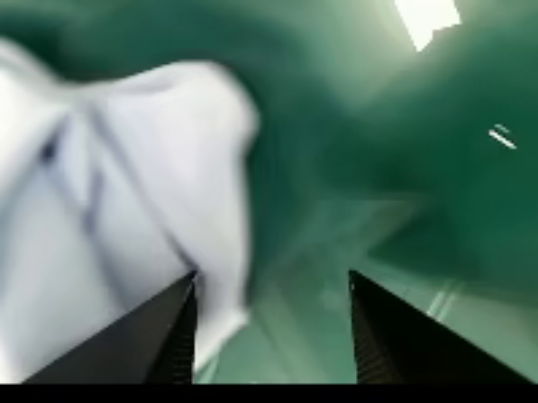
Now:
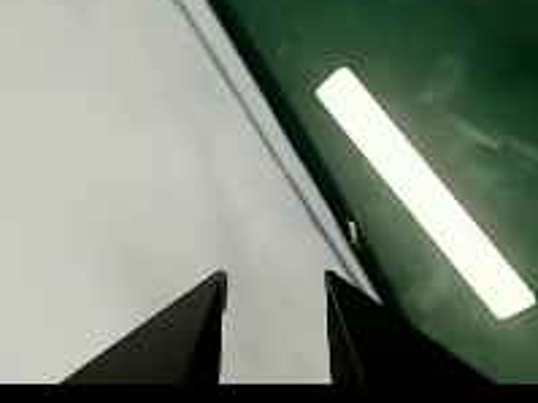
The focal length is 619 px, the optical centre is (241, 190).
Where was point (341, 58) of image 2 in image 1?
out of view
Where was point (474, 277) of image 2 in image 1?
out of view
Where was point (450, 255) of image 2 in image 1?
out of view
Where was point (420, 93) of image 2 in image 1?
out of view
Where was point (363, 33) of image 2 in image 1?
out of view
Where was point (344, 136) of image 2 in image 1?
out of view
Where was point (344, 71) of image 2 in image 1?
out of view
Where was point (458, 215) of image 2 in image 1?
out of view
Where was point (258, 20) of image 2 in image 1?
out of view
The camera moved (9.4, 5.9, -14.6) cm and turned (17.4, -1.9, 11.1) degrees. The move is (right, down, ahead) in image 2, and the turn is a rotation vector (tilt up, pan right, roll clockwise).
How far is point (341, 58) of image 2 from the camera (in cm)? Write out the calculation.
In image 1: out of view, so can't triangulate
Depth ≈ 24.6 cm
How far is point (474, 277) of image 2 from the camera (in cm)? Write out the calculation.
In image 1: out of view, so can't triangulate
Depth ≈ 24.7 cm
